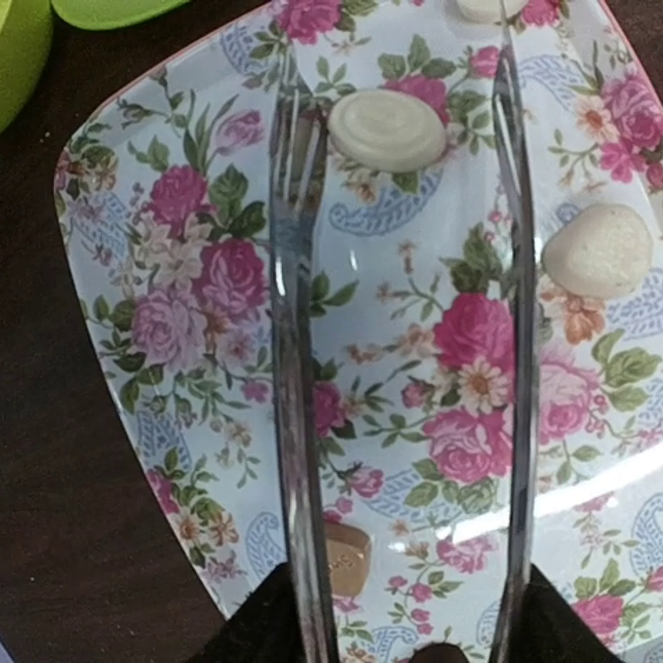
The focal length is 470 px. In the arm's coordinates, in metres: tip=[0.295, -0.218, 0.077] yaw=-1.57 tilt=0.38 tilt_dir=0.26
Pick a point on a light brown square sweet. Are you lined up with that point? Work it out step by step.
Light brown square sweet: pixel (347, 560)
Spot straight below the gripper: (423, 490)
Offset right in the picture ≈ -0.026 m
Offset up in the picture ≈ -0.025 m
Picture right, in the arm's axes = (cos(yaw), sin(yaw)) = (cos(-1.57), sin(-1.57)) = (0.001, -1.000)
Picture up, in the arm's axes = (-sin(yaw), cos(yaw)) = (1.000, 0.001)
Move = offset right × picture right + offset up × picture up = -0.026 × (0.001, -1.000) + (-0.025) × (1.000, 0.001) = (-0.025, 0.026) m
New position = tip + move = (0.295, -0.218) + (-0.025, 0.026) = (0.270, -0.192) m
Length of the move = √((-0.025)² + 0.026²) = 0.036 m
Lined up (within 0.02 m)? 0.036 ≥ 0.02, so no
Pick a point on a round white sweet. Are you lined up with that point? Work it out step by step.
Round white sweet: pixel (387, 130)
Spot straight below the gripper: (423, 490)
Offset right in the picture ≈ -0.011 m
Offset up in the picture ≈ 0.116 m
Picture right, in the arm's axes = (cos(yaw), sin(yaw)) = (cos(-1.57), sin(-1.57)) = (0.001, -1.000)
Picture up, in the arm's axes = (-sin(yaw), cos(yaw)) = (1.000, 0.001)
Move = offset right × picture right + offset up × picture up = -0.011 × (0.001, -1.000) + 0.116 × (1.000, 0.001) = (0.116, 0.011) m
New position = tip + move = (0.295, -0.218) + (0.116, 0.011) = (0.411, -0.207) m
Length of the move = √(0.116² + 0.011²) = 0.117 m
Lined up (within 0.02 m)? 0.117 ≥ 0.02, so no
